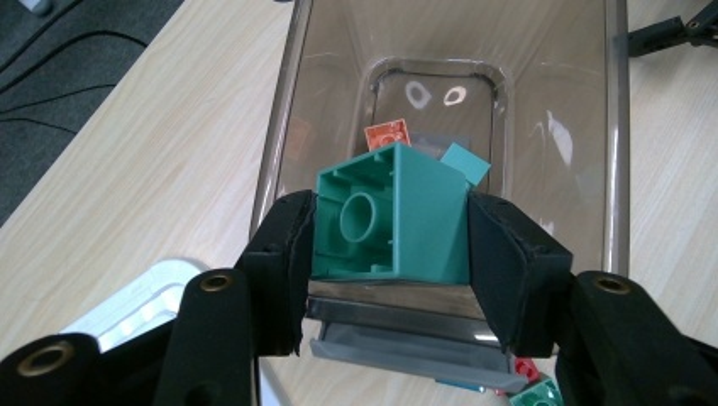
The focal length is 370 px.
Where along the depth axis is the spot at pixel (244,114), counting from the camera? -> 336 mm.
Where along the depth axis is the spot at pixel (542,276), counting from the camera? -> 71 mm.
Where along the depth axis is the spot at pixel (615,112), counting from the camera? -> 162 mm.
Where along the depth axis is the spot at pixel (19,36), counting from the camera? -> 1203 mm.
Where along the depth axis is the spot at pixel (508,136), counting from the camera? -> 300 mm.
Where along the depth axis is the spot at pixel (302,38), counting from the camera? -> 196 mm.
Looking at this photo, what's the depth of the spot at pixel (693,97)? -> 291 mm.
